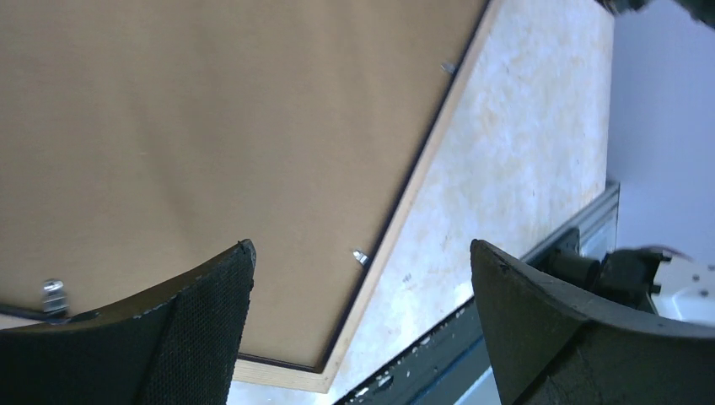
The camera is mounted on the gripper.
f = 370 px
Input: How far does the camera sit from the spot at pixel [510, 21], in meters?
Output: 0.419 meters
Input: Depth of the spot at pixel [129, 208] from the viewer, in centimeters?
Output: 20.5 centimeters
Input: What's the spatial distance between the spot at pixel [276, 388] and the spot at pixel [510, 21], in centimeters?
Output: 45.0 centimeters
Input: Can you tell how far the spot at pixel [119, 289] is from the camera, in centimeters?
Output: 20.7 centimeters
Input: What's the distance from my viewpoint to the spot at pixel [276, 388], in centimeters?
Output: 28.6 centimeters
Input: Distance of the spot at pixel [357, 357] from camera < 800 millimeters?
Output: yes
